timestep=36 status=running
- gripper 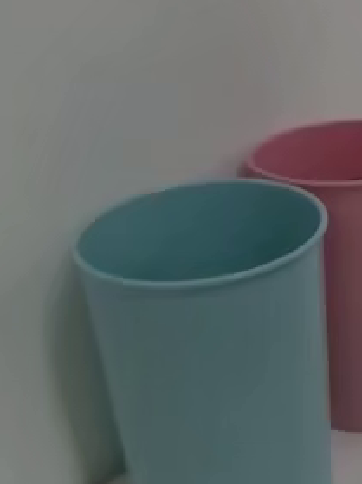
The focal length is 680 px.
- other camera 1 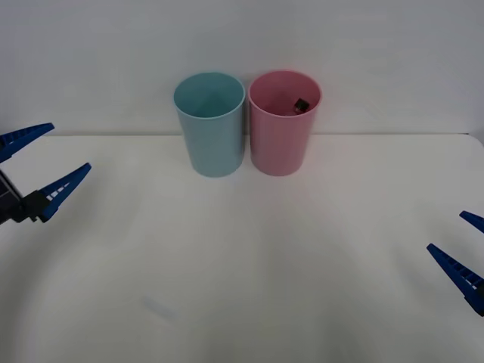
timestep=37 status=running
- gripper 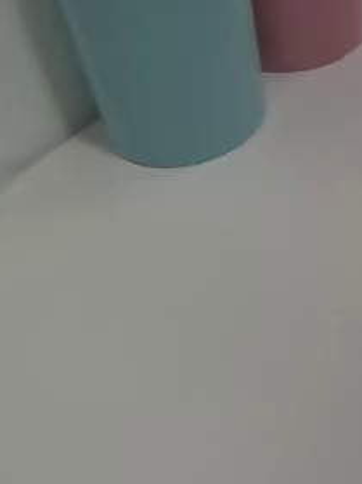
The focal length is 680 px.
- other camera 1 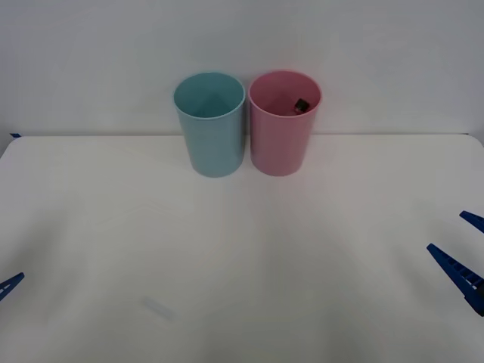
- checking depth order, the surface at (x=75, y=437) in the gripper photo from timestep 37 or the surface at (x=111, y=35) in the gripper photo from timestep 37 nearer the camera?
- the surface at (x=75, y=437) in the gripper photo from timestep 37
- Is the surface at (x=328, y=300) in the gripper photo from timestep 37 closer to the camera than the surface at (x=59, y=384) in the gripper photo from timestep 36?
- yes
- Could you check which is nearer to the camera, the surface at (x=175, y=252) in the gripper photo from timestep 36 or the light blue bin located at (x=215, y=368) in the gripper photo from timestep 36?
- the light blue bin located at (x=215, y=368) in the gripper photo from timestep 36
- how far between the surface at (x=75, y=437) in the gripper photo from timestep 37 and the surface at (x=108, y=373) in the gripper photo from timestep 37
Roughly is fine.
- roughly 0.05 m
